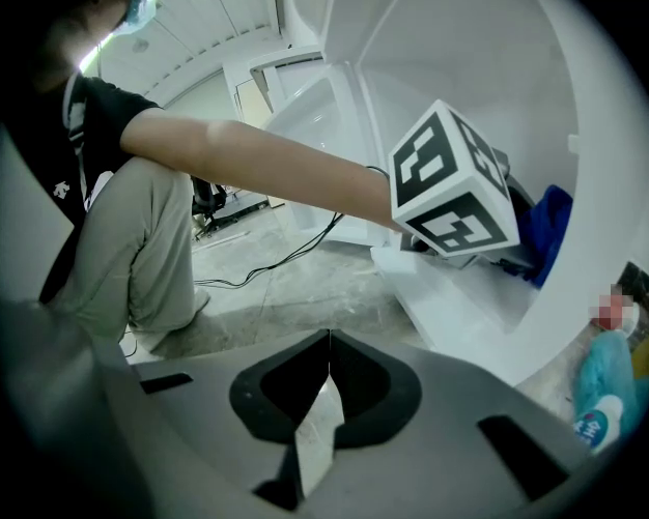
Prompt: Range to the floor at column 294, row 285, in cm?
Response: 37 cm

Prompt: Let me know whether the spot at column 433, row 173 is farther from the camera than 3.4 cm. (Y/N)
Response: Y

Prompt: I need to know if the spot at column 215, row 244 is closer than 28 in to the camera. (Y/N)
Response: N

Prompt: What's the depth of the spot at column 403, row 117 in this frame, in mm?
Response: 173 mm

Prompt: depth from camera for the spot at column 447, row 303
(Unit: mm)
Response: 158 mm

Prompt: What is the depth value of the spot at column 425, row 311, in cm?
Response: 16 cm

